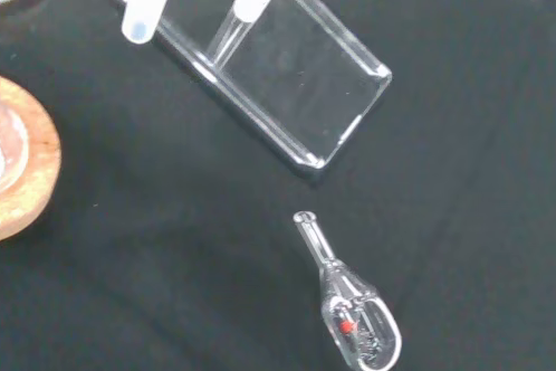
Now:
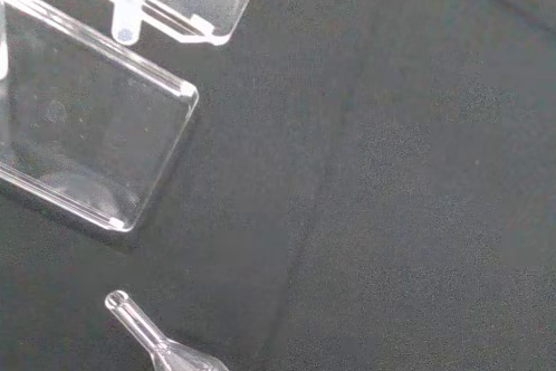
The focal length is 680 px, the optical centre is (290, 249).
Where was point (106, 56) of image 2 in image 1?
[326, 30]
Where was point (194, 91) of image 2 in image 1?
[388, 74]
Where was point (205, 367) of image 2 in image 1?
[364, 290]
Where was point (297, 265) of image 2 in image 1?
[439, 237]
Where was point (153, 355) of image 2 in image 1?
[322, 270]
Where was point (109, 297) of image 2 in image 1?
[297, 215]
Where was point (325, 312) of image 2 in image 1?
[454, 282]
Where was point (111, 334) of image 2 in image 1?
[289, 246]
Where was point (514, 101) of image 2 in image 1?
out of view
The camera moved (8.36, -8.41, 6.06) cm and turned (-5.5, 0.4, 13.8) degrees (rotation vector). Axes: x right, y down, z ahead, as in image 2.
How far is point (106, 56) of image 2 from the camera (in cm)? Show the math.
Match in image 1: (326, 30)
Lens distortion: small
With the camera's turn undone = (326, 30) rotated by (5.5, -0.4, -13.8) degrees = (259, -46)
Parallax in x = 259 - 106 = 153 px
Pixels from centre = 259 - 290 = -31 px
Depth = (focal length · move right - pixels from centre · move ahead) / parallax = (680 · 8.36 - (-31) · 6.06) / 153 = (5684.8 - (-187.86)) / 153 = 5872.66 / 153 = 38.4 cm
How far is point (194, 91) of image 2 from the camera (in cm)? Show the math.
Match in image 1: (388, 74)
Lens distortion: small
With the camera's turn undone = (388, 74) rotated by (5.5, -0.4, -13.8) degrees = (332, -15)
Parallax in x = 332 - 194 = 138 px
Pixels from centre = 332 - 290 = 42 px
Depth = (focal length · move right - pixels from centre · move ahead) / parallax = (680 · 8.36 - 42 · 6.06) / 138 = (5684.8 - 254.52) / 138 = 5430.28 / 138 = 39.3 cm
